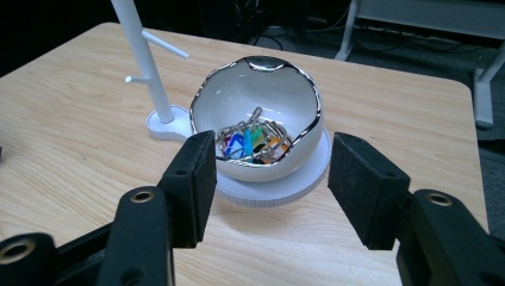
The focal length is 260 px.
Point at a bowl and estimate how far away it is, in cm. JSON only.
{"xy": [256, 86], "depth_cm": 31.7}
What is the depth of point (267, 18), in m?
1.897
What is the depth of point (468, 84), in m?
1.394
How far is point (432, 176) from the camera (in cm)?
29.1
